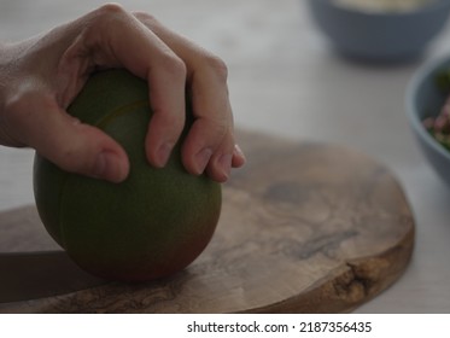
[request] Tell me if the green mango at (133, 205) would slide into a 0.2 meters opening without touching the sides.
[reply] yes
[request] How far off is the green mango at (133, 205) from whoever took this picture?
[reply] It's roughly 0.663 meters from the lens.
